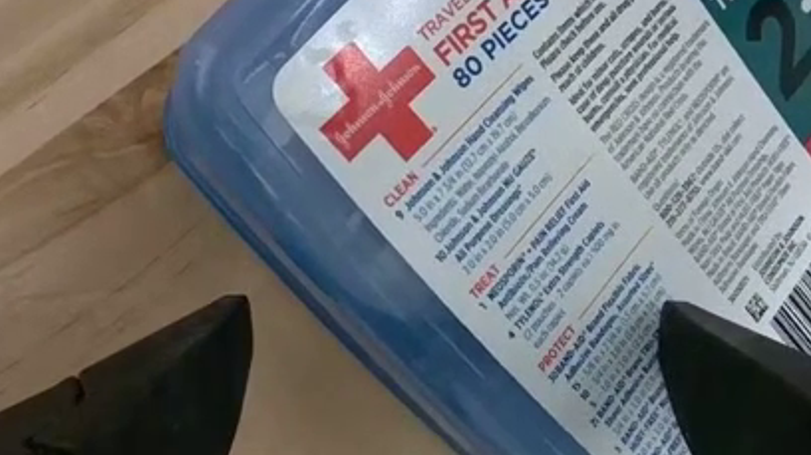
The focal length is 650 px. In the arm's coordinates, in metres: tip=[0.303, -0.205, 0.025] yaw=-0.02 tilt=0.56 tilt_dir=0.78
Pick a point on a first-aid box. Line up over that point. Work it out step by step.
First-aid box: at (601, 199)
Where the gripper would land: (465, 334)
Error right in the picture ≈ 0.017 m
Error up in the picture ≈ 0.022 m
Picture right, in the arm's axes = (cos(yaw), sin(yaw)) = (cos(-0.02), sin(-0.02)) = (1.000, -0.020)
Picture up, in the arm's axes = (-sin(yaw), cos(yaw)) = (0.020, 1.000)
Move = error right × picture right + error up × picture up = 0.017 × (1.000, -0.020) + 0.022 × (0.020, 1.000) = (0.017, 0.022) m
New position = tip + move = (0.303, -0.205) + (0.017, 0.022) = (0.320, -0.183) m
Distance to move = √(0.017² + 0.022²) = 0.028 m
Lined up before the move (within 0.02 m)? 0.028 ≥ 0.02, so no
